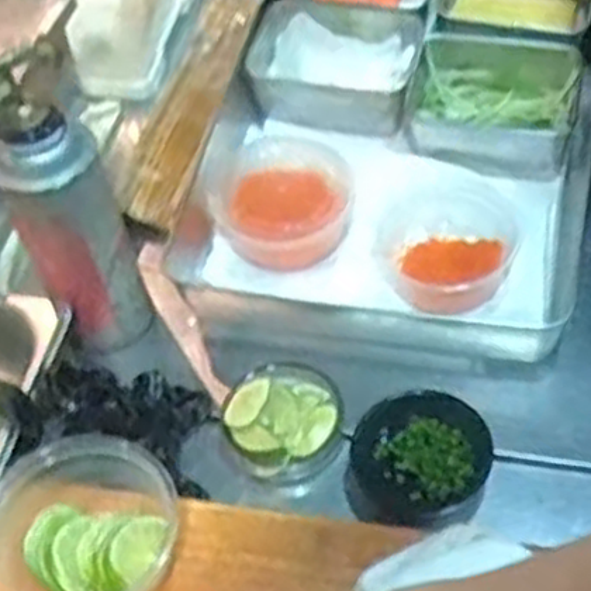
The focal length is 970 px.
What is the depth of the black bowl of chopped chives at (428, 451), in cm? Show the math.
Edge pixels: (348, 459), (493, 459)
Actual span ≈ 9.4 cm
Span in the image = 493 - 348 = 145 px
Distance from the camera = focal length · actual span / span in the image = 970 · 9.4 / 145 = 62.9 cm
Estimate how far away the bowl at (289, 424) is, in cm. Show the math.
Edge pixels: (281, 363), (281, 486)
Actual span ≈ 8.4 cm
Span in the image = 486 - 363 = 123 px
Distance from the camera = focal length · actual span / span in the image = 970 · 8.4 / 123 = 66.2 cm
